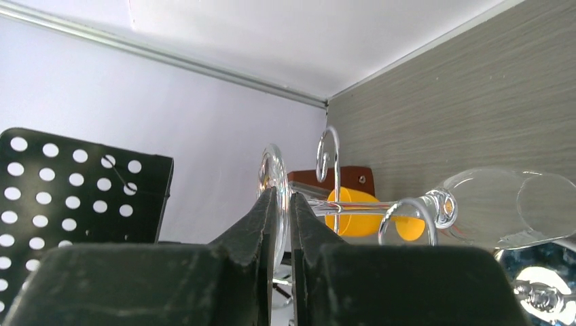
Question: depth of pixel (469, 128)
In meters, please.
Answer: roughly 0.487 m

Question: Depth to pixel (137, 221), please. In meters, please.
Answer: roughly 0.534 m

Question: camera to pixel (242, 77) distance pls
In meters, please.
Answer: roughly 0.902 m

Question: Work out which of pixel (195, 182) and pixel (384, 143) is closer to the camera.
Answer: pixel (384, 143)

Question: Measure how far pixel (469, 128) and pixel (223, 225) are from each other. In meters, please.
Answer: roughly 0.665 m

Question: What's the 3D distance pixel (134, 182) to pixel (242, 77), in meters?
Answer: roughly 0.503 m

